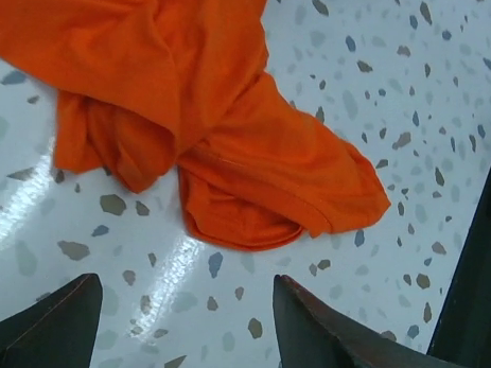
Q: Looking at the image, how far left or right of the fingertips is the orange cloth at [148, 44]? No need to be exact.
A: left by 3 centimeters
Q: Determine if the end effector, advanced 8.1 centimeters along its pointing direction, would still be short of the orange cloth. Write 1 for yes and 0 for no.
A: 1
